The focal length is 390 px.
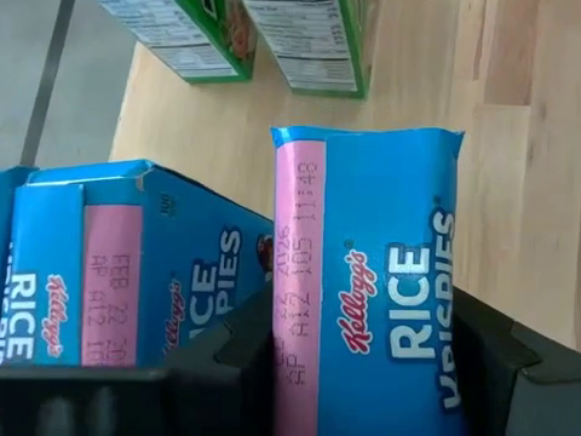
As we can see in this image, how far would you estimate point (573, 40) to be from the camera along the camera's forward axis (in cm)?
31.6

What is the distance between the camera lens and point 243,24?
0.22 m

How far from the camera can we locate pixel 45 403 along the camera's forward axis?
0.124 feet

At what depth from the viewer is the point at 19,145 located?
1.66m

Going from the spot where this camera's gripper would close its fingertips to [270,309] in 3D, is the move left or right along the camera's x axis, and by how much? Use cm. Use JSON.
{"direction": "left", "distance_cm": 2.3}

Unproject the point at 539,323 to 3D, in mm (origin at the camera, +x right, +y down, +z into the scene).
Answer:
(196, 83, 290)

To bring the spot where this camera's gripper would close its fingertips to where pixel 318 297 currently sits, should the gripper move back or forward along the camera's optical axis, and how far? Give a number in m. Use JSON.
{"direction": "back", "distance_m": 0.039}

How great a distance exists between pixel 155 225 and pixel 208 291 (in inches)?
1.07

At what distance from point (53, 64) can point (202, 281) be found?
1947mm

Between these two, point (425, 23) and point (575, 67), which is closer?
point (425, 23)

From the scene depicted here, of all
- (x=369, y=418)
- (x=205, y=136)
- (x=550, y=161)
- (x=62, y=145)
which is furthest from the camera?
(x=62, y=145)

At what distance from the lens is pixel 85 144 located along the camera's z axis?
1564 millimetres

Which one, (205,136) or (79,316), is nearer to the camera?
(79,316)

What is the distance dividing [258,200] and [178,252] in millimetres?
118

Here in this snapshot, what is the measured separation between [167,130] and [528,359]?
0.23 m

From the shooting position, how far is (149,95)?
0.819 feet

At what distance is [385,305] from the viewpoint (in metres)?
0.07

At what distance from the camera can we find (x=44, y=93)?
1673 mm

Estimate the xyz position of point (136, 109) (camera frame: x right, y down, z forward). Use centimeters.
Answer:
(-9.5, -6.7, 25.1)

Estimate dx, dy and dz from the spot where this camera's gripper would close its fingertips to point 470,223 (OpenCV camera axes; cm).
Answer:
(13.2, -1.5, 21.0)

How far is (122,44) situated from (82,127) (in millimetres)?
364

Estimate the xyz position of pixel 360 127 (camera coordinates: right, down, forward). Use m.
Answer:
(0.037, -0.048, 0.206)

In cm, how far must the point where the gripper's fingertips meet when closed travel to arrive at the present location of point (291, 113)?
13.7

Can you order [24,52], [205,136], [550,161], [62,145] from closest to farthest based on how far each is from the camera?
1. [205,136]
2. [550,161]
3. [62,145]
4. [24,52]

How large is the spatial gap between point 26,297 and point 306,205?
65 mm

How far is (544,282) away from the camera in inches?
11.56
